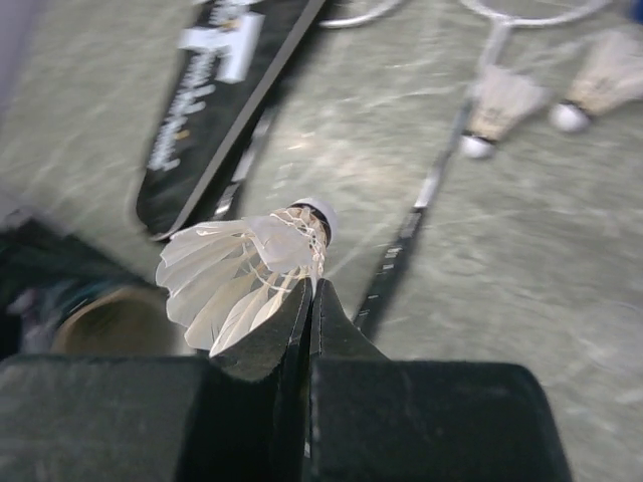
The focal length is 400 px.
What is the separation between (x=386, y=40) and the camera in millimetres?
447

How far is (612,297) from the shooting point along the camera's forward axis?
36.6 centimetres

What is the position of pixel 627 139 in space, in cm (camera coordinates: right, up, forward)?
(28.3, 9.5, 37.1)

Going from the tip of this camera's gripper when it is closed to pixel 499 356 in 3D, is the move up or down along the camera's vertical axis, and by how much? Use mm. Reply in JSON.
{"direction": "down", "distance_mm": 99}

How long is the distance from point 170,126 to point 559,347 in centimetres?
50.4

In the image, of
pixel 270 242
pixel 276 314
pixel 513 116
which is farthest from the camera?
pixel 513 116

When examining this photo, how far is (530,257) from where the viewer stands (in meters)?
0.389

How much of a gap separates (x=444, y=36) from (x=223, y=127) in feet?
0.890

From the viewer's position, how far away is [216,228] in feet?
0.507

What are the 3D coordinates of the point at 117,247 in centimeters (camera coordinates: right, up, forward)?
(-29.4, -1.2, 54.5)

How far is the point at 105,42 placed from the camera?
1.885ft

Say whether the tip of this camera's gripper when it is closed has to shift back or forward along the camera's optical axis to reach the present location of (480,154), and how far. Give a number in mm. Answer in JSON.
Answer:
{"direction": "forward", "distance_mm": 241}

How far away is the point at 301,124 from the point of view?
472mm

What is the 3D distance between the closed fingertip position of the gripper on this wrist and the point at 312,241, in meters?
0.019

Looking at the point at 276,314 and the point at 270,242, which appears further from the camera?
the point at 270,242

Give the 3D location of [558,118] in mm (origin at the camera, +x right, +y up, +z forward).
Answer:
(219, 115, 374)

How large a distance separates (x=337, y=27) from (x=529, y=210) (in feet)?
0.987

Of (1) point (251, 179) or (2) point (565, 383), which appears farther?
(1) point (251, 179)

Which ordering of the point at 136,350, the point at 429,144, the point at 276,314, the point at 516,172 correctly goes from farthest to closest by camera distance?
the point at 136,350
the point at 429,144
the point at 516,172
the point at 276,314

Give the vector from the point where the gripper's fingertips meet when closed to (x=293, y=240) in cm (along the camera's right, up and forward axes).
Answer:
(-0.8, 1.8, 0.3)

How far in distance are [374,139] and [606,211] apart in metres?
0.241

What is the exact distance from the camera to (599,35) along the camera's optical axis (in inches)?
15.06

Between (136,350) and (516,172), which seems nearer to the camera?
(516,172)

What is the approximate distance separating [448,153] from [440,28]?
0.459 feet

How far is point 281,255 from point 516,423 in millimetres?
123

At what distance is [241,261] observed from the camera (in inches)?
6.28

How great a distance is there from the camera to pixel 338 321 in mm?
99
